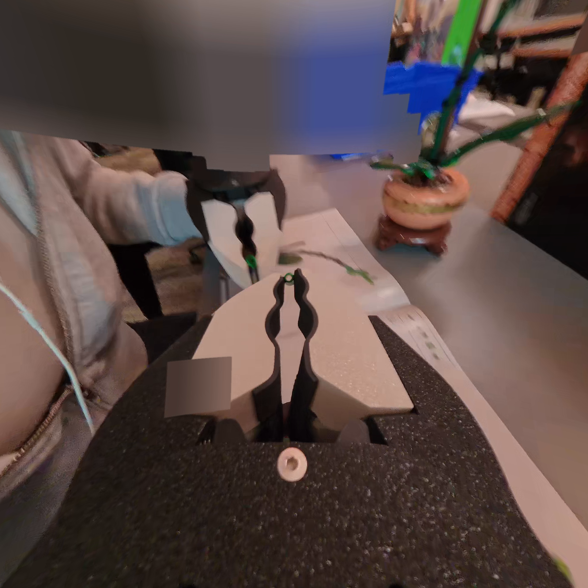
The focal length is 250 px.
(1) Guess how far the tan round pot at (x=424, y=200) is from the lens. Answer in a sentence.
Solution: From the lens, the tan round pot at (x=424, y=200) is about 0.231 metres away.
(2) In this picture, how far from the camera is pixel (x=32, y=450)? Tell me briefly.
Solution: The depth at pixel (x=32, y=450) is 0.146 metres.
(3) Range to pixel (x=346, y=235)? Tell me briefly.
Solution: The depth at pixel (x=346, y=235) is 0.319 metres.
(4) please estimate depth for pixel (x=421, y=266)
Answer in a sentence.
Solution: Relative to the camera, pixel (x=421, y=266) sits at a depth of 0.267 metres.
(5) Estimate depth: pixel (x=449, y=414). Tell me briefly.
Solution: The distance from the camera to pixel (x=449, y=414) is 0.062 metres.
